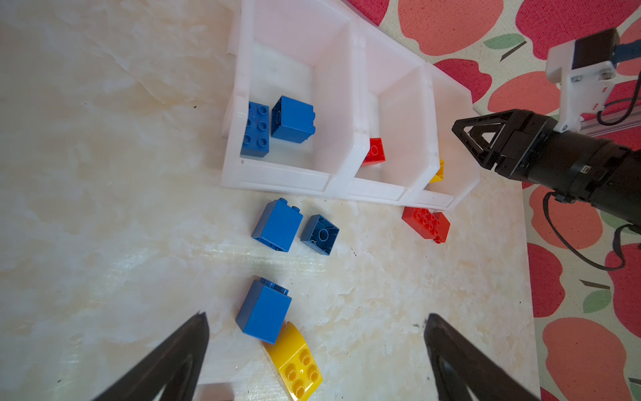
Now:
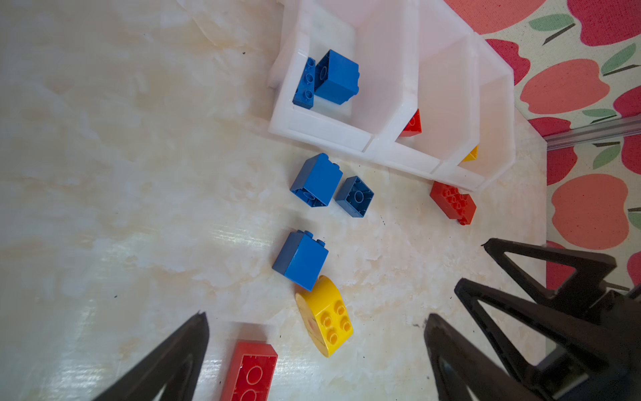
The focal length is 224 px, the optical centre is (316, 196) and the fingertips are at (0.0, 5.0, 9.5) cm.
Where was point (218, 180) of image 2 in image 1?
[171, 238]
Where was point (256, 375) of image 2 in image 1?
out of view
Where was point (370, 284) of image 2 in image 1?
[344, 319]
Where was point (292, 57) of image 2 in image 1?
[233, 118]
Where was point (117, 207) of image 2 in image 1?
[59, 285]
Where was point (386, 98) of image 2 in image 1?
[341, 137]
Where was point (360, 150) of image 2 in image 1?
[319, 190]
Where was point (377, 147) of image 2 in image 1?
[337, 186]
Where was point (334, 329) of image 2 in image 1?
[301, 381]
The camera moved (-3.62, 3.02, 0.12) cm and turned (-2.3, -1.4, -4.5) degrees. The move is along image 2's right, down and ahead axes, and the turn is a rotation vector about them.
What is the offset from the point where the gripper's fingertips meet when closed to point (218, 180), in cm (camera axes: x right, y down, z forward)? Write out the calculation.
Match in image 1: (171, 238)
Lens distortion: small
With the camera's turn undone = (171, 238) rotated by (2.3, 1.4, 4.5) degrees = (177, 217)
Shift in x = 177 - 218 = -41 px
Pixels from centre = 177 - 316 = -139 px
Depth = (focal length * move right - pixels from centre * move ahead) / shift = (224 * (-3.62) - (-139) * 0.12) / (-41) = (-810.88 - (-16.68)) / (-41) = -794.2 / (-41) = 19.4 cm
Right of the camera = (x - centre x) * depth / focal length = (218 - 316) * 19.4 / 224 = -8.5 cm
Down from the camera = (y - centre y) * depth / focal length = (180 - 196) * 19.4 / 224 = -1.4 cm
From the fingertips = (right, down, depth) - fingertips = (-8.5, -1.4, 19.4) - (0.0, 5.0, 9.5) = (-8.5, -6.4, 9.9) cm
Between the fingers? no
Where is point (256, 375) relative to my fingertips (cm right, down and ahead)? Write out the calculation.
Match in image 1: out of view, so can't triangulate
Estimated depth: about 18.3 cm
Right of the camera: about -4.9 cm
Down from the camera: about 13.6 cm
From the fingertips = (right, down, depth) - fingertips = (-4.9, 13.6, 18.3) - (0.0, 5.0, 9.5) = (-4.9, 8.6, 8.8) cm
Between the fingers? no
